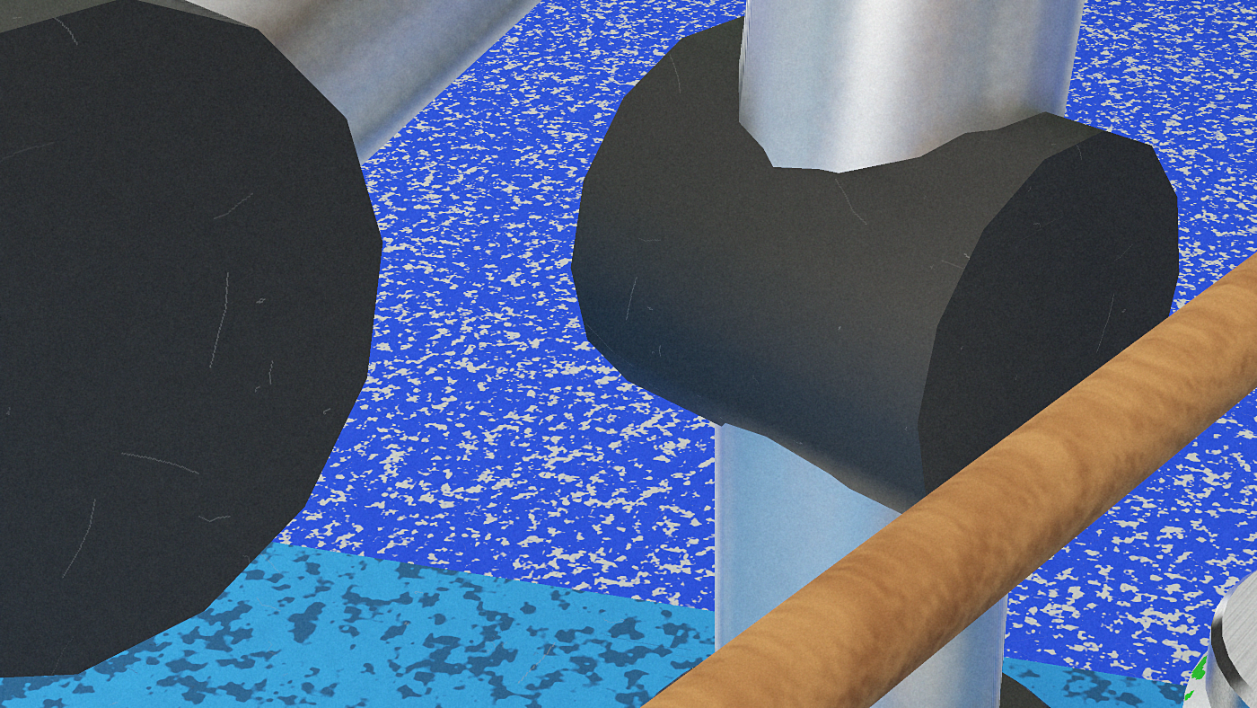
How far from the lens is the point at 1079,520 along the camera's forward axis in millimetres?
194

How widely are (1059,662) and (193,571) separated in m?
1.606

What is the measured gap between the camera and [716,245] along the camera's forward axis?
1.537 ft

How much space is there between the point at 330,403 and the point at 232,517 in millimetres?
22

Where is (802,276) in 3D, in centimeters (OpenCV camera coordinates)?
(3.6, -1.6, 45.3)

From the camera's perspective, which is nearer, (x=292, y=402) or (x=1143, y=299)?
(x=292, y=402)

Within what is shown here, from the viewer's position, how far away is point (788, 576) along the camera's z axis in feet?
1.652

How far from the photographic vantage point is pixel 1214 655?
434 millimetres

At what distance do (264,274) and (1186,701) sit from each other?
0.781 feet

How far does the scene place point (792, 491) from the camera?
1.614 feet

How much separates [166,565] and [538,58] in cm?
283.3

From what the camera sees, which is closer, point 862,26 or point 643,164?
point 862,26

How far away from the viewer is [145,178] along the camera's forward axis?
0.919ft

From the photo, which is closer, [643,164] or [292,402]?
[292,402]

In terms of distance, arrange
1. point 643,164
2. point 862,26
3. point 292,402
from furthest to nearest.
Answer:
point 643,164, point 862,26, point 292,402

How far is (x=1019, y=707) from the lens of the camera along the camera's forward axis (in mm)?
585

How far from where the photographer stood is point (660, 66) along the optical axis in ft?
1.632

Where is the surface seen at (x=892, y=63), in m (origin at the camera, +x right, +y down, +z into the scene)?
(0.054, -0.059, 0.444)

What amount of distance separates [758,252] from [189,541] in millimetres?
184

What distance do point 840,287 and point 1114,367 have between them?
0.239 metres

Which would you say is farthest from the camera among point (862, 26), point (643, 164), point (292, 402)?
point (643, 164)

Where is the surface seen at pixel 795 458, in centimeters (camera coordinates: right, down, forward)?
(3.7, 2.4, 48.7)

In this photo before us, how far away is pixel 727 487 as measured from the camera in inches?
20.11
